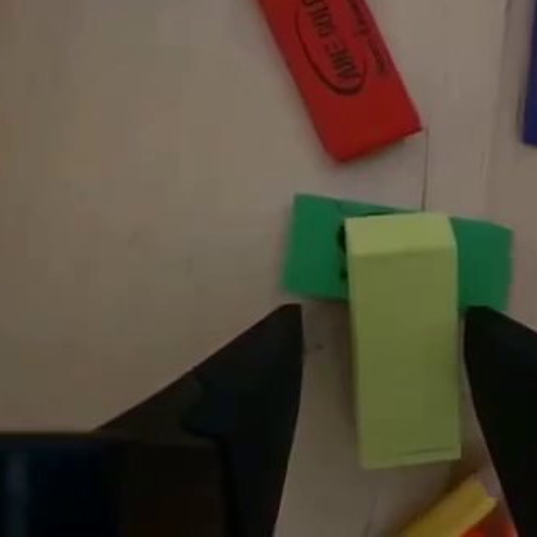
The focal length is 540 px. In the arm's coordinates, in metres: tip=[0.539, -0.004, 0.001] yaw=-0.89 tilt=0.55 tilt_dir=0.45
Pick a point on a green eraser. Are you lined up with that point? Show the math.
Green eraser: at (401, 245)
Going straight down, the gripper lands at: (394, 336)
Error right in the picture ≈ -0.002 m
Error up in the picture ≈ 0.015 m
Picture right, in the arm's axes = (cos(yaw), sin(yaw)) = (cos(-0.89), sin(-0.89)) = (0.629, -0.777)
Picture up, in the arm's axes = (-sin(yaw), cos(yaw)) = (0.777, 0.629)
Move = error right × picture right + error up × picture up = -0.002 × (0.629, -0.777) + 0.015 × (0.777, 0.629) = (0.010, 0.011) m
New position = tip + move = (0.539, -0.004) + (0.010, 0.011) = (0.549, 0.007) m
Distance to move = √(0.010² + 0.011²) = 0.015 m
Lined up (within 0.02 m)? 0.015 < 0.02, so yes
